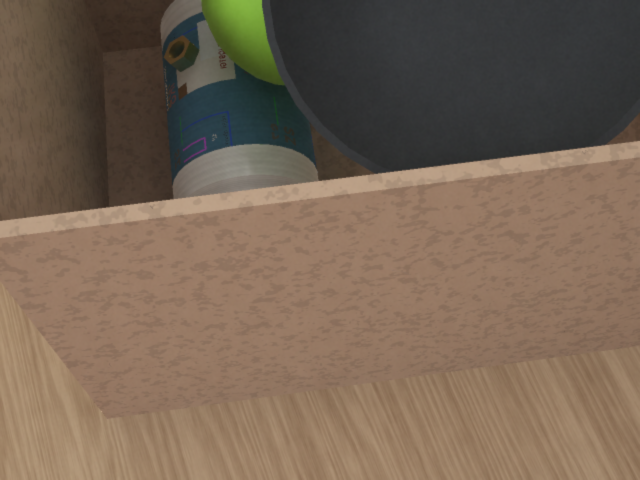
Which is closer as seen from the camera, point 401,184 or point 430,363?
point 401,184

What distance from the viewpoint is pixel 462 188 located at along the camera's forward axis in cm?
25.9

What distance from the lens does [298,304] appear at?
31.6 centimetres

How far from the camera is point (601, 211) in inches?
11.19

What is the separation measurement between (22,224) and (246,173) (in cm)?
13.8

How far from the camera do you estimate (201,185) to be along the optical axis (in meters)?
0.379

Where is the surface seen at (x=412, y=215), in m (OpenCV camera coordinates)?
(0.027, -0.007, 0.269)

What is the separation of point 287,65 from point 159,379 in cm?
13.2

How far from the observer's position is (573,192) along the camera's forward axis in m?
0.270

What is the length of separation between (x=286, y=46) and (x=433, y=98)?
0.056 meters

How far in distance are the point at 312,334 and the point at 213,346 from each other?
0.037 metres

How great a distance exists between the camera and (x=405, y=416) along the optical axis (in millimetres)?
398

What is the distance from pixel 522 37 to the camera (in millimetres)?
327

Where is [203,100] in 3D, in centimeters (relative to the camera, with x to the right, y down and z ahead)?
(-5.0, -5.9, 39.5)

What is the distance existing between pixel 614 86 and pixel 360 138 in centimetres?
8.7

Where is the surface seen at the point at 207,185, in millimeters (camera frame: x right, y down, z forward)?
(-46, -22, 378)

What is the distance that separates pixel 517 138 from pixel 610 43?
0.044 meters

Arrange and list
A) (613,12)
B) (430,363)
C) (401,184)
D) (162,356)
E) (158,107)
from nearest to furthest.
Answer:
(401,184) < (613,12) < (162,356) < (430,363) < (158,107)

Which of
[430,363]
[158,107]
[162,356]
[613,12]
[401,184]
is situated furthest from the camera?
[158,107]

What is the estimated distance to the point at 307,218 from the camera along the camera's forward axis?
0.262 m

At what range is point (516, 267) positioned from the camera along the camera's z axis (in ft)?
1.030

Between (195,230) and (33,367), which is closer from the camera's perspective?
(195,230)

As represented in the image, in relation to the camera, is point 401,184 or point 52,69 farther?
point 52,69
